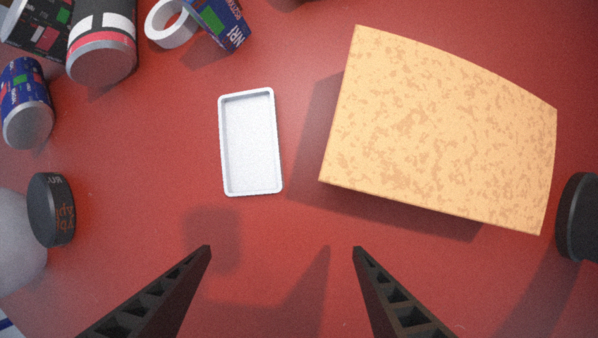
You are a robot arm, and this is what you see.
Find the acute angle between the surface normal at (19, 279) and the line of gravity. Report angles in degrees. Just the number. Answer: 81
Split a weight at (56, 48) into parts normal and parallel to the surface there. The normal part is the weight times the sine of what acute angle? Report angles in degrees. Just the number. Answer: 0
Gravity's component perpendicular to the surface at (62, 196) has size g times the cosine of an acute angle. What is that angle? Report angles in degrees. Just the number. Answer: 90
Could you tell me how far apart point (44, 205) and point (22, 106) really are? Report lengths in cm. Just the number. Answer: 11.0
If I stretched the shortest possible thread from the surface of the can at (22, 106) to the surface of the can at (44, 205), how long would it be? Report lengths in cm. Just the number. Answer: 4.1
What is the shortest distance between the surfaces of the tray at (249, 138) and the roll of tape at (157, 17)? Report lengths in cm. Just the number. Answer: 7.1
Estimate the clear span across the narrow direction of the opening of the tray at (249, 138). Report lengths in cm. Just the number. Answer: 3.5
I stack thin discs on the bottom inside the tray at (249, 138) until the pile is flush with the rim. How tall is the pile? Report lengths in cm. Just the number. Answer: 0.8
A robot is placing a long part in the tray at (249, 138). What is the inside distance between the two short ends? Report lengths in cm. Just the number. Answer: 6.5
